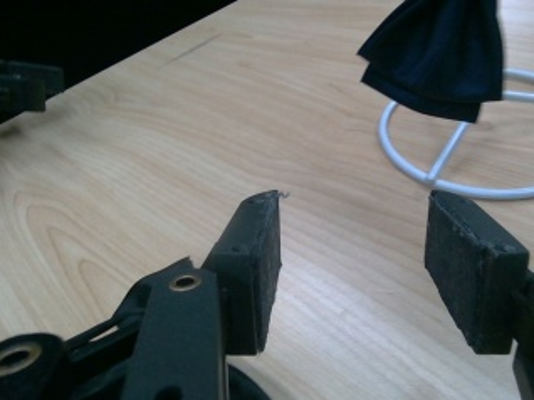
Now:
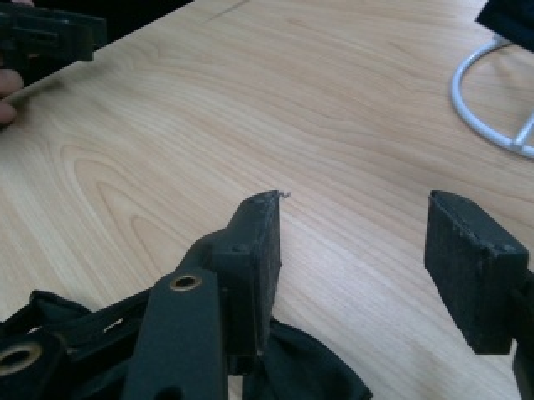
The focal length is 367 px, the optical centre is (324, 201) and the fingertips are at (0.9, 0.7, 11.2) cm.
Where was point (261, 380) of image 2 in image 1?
out of view
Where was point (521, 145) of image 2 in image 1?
[434, 179]
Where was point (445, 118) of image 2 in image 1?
[372, 155]
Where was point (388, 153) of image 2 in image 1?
[320, 190]
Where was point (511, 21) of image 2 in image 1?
[387, 82]
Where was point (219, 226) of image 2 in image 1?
[161, 265]
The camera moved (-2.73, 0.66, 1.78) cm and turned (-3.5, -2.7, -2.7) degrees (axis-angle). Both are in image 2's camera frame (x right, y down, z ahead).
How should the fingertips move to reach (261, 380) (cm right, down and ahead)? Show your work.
In image 1: out of view, so can't triangulate
Estimated depth ≈ 13.1 cm
Right of the camera = (x - centre x) * depth / focal length = (261 - 324) * 13.1 / 367 = -2.2 cm
Down from the camera = (y - centre y) * depth / focal length = (380 - 201) * 13.1 / 367 = 6.4 cm
From the fingertips = (right, down, depth) - fingertips = (-2.2, 6.4, 13.1) - (0.9, 0.7, 11.2) = (-3.1, 5.7, 1.9) cm
If I closed now, would that point be between the fingertips? no
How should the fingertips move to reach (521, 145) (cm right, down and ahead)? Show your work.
In image 1: (434, 179)
Lens distortion: small
With the camera's turn undone = (434, 179) rotated by (3.5, 2.7, 2.7) degrees = (455, 162)
Disparity in x = 455 - 521 = -66 px
Pixels from centre = 455 - 324 = 131 px
Depth = (focal length * move right - pixels from centre * move ahead) / disparity = (367 * (-2.73) - 131 * 1.78) / (-66) = (-1001.91 - 233.18) / (-66) = -1235.09 / (-66) = 18.7 cm
Right of the camera = (x - centre x) * depth / focal length = (521 - 324) * 18.7 / 367 = 10.0 cm
Down from the camera = (y - centre y) * depth / focal length = (145 - 201) * 18.7 / 367 = -2.9 cm
From the fingertips = (right, down, depth) - fingertips = (10.0, -2.9, 18.7) - (0.9, 0.7, 11.2) = (9.1, -3.6, 7.5) cm
If I closed now, would that point be between the fingertips? no
